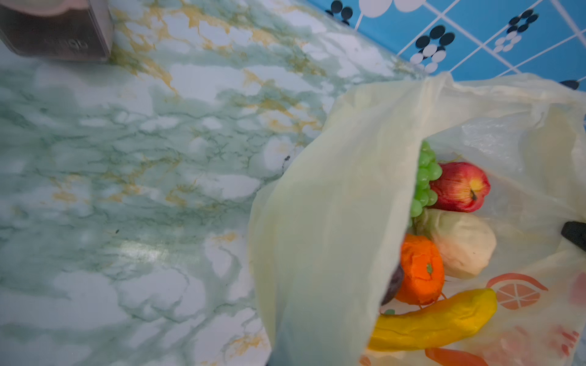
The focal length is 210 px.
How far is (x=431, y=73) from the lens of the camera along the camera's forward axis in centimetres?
44.4

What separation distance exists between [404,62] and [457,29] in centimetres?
10.2

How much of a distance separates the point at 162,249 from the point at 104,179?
0.070 m

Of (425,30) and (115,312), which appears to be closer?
(115,312)

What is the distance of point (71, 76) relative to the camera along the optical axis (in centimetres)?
17.6

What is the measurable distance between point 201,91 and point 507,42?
52.6 centimetres

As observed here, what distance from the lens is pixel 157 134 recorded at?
189 millimetres

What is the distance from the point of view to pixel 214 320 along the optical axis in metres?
0.166

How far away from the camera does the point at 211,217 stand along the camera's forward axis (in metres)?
0.187

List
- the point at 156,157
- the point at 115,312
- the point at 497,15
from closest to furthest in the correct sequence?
the point at 115,312
the point at 156,157
the point at 497,15

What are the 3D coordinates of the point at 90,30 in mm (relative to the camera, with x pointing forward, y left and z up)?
(155, 163, 98)

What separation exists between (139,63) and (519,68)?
0.636 metres

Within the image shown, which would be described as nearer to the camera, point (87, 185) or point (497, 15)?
point (87, 185)

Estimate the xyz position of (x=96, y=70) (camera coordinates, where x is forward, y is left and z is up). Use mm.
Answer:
(185, 189, 83)

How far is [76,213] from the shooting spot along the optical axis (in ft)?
0.502

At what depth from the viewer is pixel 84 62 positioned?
183 mm

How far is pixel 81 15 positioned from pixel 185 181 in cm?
13.0

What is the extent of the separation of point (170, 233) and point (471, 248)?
0.906ft

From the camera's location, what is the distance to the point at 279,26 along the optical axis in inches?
11.37

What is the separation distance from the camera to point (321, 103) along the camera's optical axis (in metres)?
0.278

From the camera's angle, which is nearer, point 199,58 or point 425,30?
point 199,58

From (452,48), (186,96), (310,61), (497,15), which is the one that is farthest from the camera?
(452,48)

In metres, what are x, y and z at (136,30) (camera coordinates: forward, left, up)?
(0.209, 0.173, 0.133)
